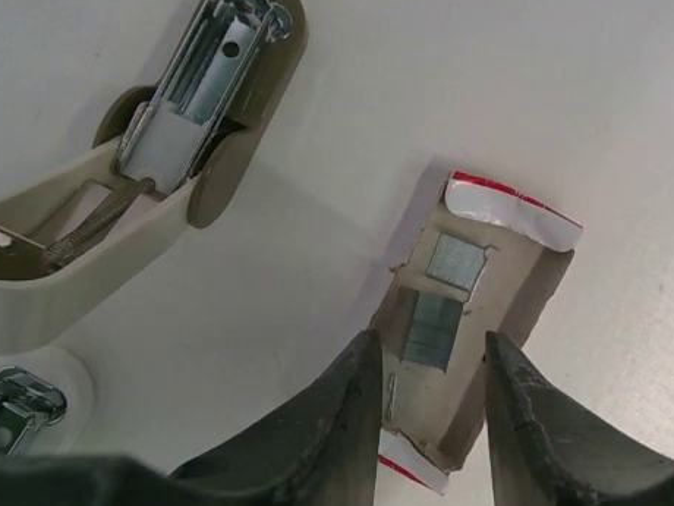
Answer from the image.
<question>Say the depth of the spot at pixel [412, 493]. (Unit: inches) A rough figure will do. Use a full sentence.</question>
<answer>The spot at pixel [412, 493] sits 7 in from the camera.</answer>
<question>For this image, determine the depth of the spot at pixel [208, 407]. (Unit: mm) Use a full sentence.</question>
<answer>The distance from the camera to the spot at pixel [208, 407] is 174 mm.</answer>
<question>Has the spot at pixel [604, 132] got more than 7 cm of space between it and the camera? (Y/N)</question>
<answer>Y</answer>
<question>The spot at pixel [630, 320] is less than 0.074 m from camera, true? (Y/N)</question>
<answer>N</answer>
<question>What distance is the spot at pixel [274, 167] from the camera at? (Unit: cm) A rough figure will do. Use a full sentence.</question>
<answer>In this image, the depth of the spot at pixel [274, 167] is roughly 17 cm.</answer>
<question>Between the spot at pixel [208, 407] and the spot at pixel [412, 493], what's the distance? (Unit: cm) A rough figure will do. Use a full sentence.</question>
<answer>The straight-line distance between the spot at pixel [208, 407] and the spot at pixel [412, 493] is 6 cm.</answer>
